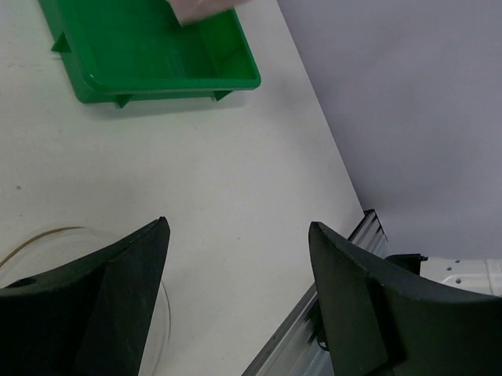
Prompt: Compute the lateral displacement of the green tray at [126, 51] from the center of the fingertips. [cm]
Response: left 14.1 centimetres

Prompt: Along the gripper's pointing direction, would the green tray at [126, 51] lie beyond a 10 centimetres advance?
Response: yep

